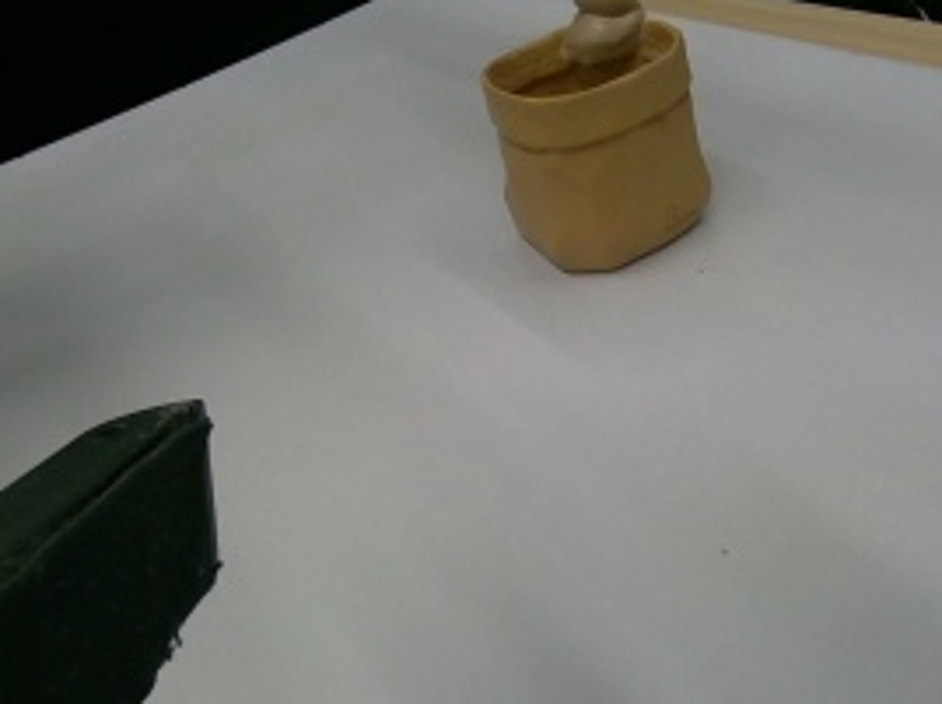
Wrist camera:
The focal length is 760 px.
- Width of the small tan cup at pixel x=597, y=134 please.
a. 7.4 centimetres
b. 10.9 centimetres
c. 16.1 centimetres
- a. 7.4 centimetres
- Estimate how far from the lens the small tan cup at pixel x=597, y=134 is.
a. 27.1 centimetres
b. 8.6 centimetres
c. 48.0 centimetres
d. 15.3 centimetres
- a. 27.1 centimetres
